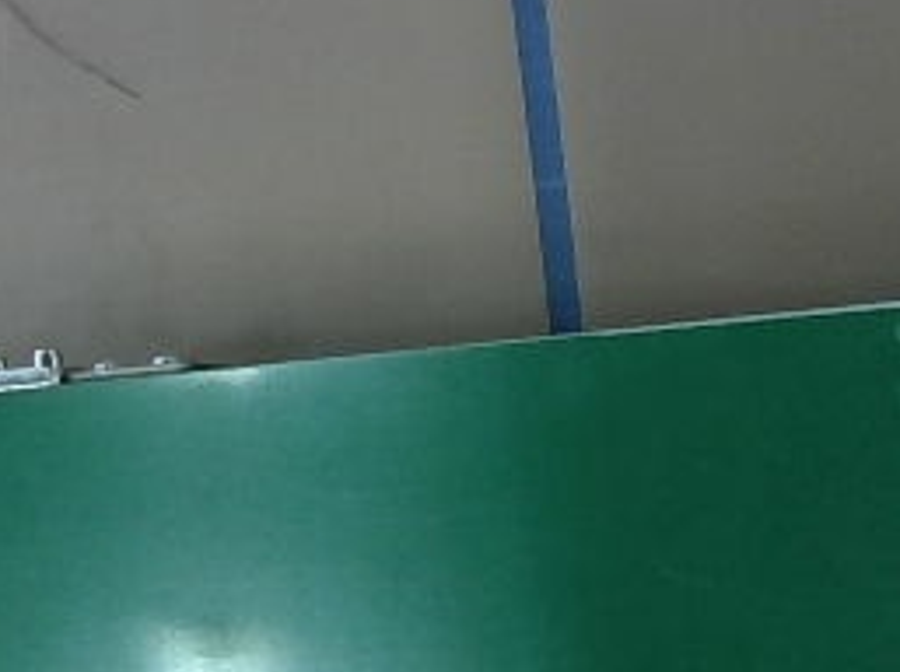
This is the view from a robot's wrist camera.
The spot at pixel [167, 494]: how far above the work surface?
roughly 6.5 cm
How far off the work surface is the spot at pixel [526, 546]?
roughly 6.4 cm
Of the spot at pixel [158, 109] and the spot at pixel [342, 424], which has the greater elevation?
the spot at pixel [342, 424]
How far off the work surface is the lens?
roughly 49.5 cm
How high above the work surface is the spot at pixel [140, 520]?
roughly 6.5 cm
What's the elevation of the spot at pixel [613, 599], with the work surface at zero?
roughly 6.3 cm
